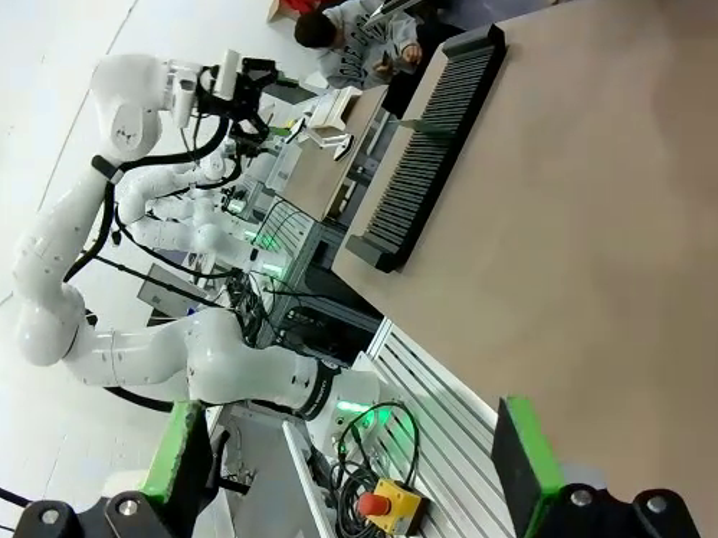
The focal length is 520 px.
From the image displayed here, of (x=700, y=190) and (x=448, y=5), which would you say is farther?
(x=448, y=5)

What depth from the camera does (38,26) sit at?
409.0 centimetres

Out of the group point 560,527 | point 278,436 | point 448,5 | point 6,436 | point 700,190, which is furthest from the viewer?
point 448,5

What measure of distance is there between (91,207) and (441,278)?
0.58m

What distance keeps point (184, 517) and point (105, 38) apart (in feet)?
18.19

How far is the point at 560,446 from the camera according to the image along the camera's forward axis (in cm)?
45.0

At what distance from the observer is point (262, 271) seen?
204.2 cm

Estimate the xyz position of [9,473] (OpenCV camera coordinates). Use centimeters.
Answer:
(-213.5, 128.0, 248.8)

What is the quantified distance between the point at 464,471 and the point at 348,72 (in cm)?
229.6

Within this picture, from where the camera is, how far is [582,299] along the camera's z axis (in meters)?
0.50

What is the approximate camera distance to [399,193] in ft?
3.13

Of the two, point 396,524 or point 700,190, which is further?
point 396,524

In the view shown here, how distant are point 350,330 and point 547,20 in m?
2.04

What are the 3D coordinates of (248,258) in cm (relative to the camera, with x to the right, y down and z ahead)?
(-44.3, -4.3, 203.8)

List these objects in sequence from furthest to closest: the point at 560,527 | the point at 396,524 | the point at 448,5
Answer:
the point at 448,5, the point at 396,524, the point at 560,527

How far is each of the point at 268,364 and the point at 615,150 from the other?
705mm

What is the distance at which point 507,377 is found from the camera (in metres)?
0.56

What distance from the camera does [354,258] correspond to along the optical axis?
107.9 centimetres

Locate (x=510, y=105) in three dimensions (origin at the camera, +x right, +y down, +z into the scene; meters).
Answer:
(0.242, -0.258, 0.773)

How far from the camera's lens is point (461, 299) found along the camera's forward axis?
2.277ft

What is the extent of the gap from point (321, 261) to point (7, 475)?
2.39m

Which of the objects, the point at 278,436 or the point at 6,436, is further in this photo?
the point at 6,436

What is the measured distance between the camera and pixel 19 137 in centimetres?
433.9
